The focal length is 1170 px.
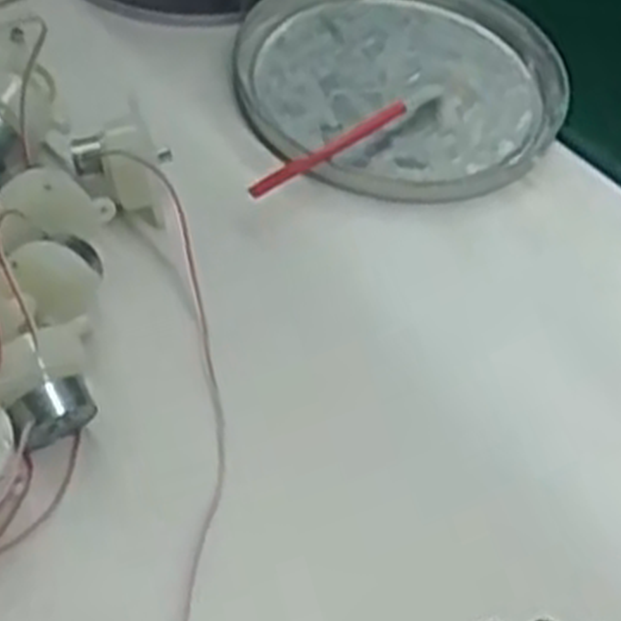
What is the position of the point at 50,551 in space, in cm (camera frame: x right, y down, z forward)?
(-7.2, 6.6, 32.8)

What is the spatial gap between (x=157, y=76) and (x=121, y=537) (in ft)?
0.601

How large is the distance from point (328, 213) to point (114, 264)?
0.260 ft

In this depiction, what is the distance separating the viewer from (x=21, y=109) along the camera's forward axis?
0.388 meters

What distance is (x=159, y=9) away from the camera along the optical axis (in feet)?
1.553

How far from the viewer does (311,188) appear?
1.359 feet

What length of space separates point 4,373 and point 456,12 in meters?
0.284

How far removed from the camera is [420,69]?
1.558 feet

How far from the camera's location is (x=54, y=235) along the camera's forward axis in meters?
0.359

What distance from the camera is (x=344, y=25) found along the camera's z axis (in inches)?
19.42

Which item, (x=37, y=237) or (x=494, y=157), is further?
(x=494, y=157)

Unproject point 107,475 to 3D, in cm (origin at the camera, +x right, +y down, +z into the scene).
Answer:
(-5.9, 4.7, 34.5)

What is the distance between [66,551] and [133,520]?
0.020 meters

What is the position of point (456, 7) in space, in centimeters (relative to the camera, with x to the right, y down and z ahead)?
(6.5, -13.4, 51.1)

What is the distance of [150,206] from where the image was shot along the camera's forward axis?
0.400 m

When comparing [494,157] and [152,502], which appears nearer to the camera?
[152,502]

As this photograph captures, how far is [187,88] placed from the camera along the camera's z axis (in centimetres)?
43.6

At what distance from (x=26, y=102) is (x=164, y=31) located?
101mm

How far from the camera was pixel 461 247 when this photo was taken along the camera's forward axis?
417mm
